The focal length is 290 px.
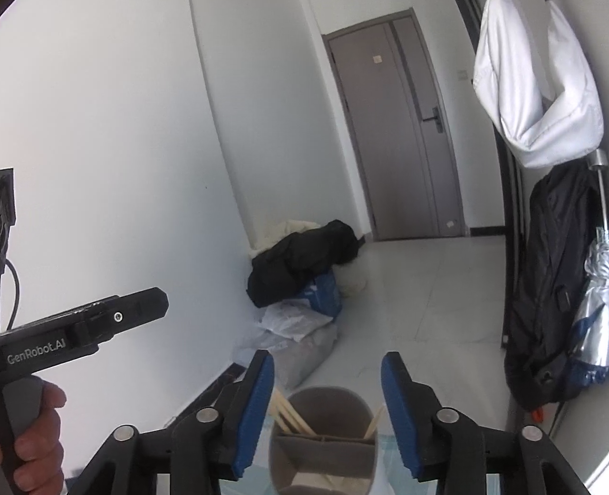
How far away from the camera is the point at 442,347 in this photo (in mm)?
1074

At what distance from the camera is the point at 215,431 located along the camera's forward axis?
71mm

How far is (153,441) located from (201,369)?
121.8 cm

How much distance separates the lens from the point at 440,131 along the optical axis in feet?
6.743

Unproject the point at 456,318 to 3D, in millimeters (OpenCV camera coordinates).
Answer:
(720, 325, 1232)

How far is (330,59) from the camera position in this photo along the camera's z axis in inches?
88.70

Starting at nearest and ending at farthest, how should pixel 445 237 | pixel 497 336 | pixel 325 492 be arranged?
pixel 325 492 → pixel 497 336 → pixel 445 237

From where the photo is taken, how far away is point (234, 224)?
137.9cm

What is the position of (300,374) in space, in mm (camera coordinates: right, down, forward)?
(-21, 511, 1109)

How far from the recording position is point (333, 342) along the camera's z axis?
1272mm

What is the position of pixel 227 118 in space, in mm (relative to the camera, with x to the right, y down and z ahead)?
(-405, -671, 1375)

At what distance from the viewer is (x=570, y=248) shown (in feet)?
0.955

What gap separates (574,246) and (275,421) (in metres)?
0.456

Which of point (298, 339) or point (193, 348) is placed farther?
point (298, 339)

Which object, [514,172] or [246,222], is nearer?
[514,172]

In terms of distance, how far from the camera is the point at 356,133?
2.445 meters

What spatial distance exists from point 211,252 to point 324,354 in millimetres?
674

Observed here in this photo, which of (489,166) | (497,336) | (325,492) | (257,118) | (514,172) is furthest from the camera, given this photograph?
(489,166)

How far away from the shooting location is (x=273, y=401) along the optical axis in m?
0.259

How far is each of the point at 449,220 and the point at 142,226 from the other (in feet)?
7.435

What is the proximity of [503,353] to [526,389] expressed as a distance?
679 millimetres

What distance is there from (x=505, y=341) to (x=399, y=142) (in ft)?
6.122

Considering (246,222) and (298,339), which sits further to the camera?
(246,222)
